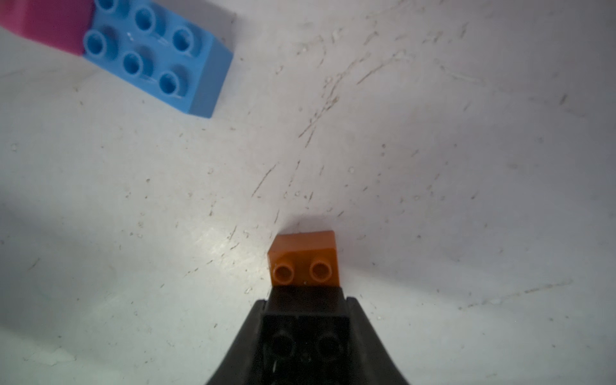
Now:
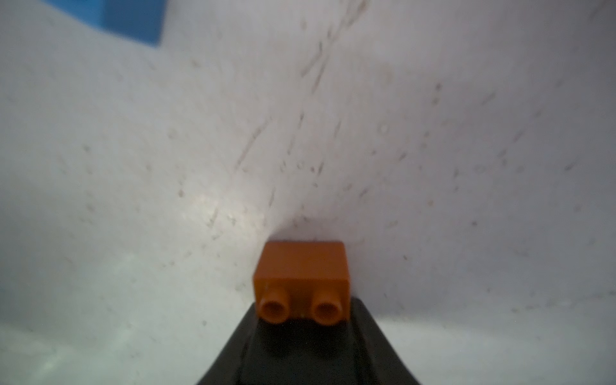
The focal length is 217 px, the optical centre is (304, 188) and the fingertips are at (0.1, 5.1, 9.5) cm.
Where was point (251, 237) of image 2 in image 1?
[260, 247]
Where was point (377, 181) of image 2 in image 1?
[350, 205]
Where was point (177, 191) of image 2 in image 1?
[208, 211]
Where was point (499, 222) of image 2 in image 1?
[433, 234]
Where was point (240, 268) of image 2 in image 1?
[250, 273]
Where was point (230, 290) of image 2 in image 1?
[240, 293]
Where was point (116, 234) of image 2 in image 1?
[155, 245]
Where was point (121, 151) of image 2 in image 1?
[171, 183]
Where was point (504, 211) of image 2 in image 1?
[435, 226]
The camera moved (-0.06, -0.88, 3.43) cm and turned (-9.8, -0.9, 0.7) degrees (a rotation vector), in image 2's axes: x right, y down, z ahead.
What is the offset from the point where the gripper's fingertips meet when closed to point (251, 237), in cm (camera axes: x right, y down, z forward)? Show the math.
Same point in image 1: (260, 247)
Lens distortion: small
Without the rotation = (260, 247) rotated by (9.8, 0.9, -0.7) degrees = (265, 209)
Disparity in y = 209 - 237 = -28 px
Pixels from centre = 209 - 188 = 21 px
Depth = (focal length · move down - pixels from centre · move ahead) / disparity = (217 · (-0.88) - 21 · 3.43) / (-28) = (-190.96 - 72.03) / (-28) = -262.99 / (-28) = 9.4 cm
Right of the camera = (x - centre x) · depth / focal length = (251 - 304) · 9.4 / 217 = -2.3 cm
Down from the camera = (y - centre y) · depth / focal length = (237 - 188) · 9.4 / 217 = 2.1 cm
From the fingertips = (right, down, depth) - fingertips = (-2.3, 2.1, 9.4) - (0.1, 5.1, 9.5) = (-2.4, -3.0, -0.1) cm
Between the fingers? no
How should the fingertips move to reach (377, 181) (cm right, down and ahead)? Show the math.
Same point in image 1: (350, 205)
Lens distortion: small
Without the rotation = (350, 205) rotated by (9.8, 0.9, -0.7) degrees = (354, 167)
Disparity in x = 354 - 377 = -23 px
Pixels from centre = 354 - 304 = 50 px
Depth = (focal length · move right - pixels from centre · move ahead) / disparity = (217 · (-0.06) - 50 · 3.43) / (-23) = (-13.02 - 171.5) / (-23) = -184.52 / (-23) = 8.0 cm
Right of the camera = (x - centre x) · depth / focal length = (377 - 304) · 8.0 / 217 = 2.7 cm
Down from the camera = (y - centre y) · depth / focal length = (181 - 188) · 8.0 / 217 = -0.3 cm
From the fingertips = (right, down, depth) - fingertips = (2.7, -0.3, 8.0) - (0.1, 5.1, 9.5) = (2.6, -5.4, -1.5) cm
Between the fingers? no
